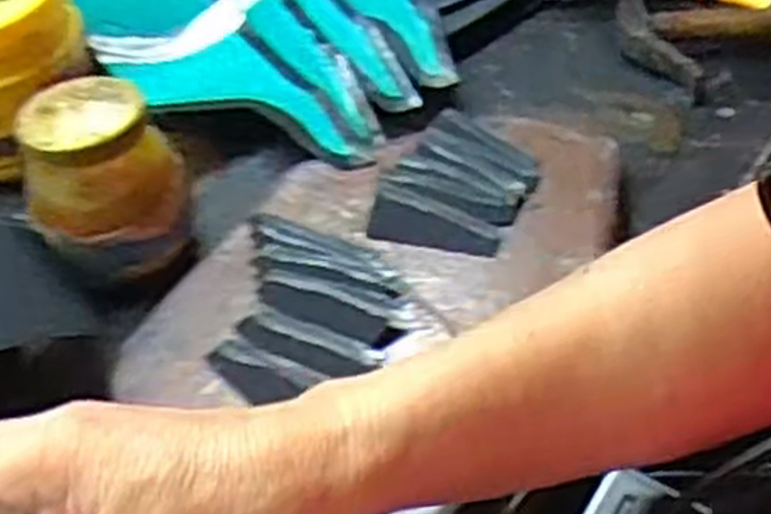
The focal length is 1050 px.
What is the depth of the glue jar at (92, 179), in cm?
49.4
